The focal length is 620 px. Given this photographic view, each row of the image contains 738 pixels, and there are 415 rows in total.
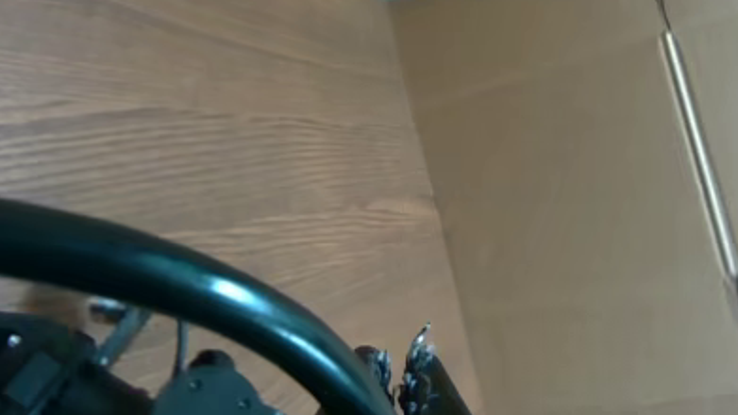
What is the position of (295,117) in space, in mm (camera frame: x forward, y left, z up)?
(773, 92, 114)

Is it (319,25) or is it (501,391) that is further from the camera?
(501,391)

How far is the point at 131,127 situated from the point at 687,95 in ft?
2.530

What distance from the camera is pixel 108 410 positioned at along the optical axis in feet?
1.179

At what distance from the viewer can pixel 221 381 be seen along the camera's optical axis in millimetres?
327

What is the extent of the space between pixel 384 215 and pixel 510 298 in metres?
0.292

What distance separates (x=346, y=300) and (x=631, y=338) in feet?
1.575

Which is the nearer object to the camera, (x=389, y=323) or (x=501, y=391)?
(x=389, y=323)

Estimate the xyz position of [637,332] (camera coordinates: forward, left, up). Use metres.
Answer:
(0.952, -0.420, -0.196)

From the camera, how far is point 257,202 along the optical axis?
67.8 cm

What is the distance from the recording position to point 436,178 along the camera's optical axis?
3.600 feet

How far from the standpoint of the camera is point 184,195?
588 millimetres

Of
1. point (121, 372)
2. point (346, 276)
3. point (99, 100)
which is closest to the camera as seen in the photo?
point (121, 372)

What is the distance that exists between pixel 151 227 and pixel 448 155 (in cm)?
63.8

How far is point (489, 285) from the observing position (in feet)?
3.486

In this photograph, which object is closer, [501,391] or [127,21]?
[127,21]

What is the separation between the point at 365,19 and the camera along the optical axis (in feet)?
3.326

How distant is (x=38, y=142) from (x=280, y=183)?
0.944 ft

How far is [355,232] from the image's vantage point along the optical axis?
83.6 cm

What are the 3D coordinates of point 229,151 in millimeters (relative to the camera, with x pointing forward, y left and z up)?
(656, 147, 60)

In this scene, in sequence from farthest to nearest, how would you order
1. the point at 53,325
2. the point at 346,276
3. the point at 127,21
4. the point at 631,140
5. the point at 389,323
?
the point at 631,140 > the point at 389,323 > the point at 346,276 > the point at 127,21 > the point at 53,325

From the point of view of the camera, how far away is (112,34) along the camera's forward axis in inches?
21.76

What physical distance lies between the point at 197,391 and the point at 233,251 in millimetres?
315
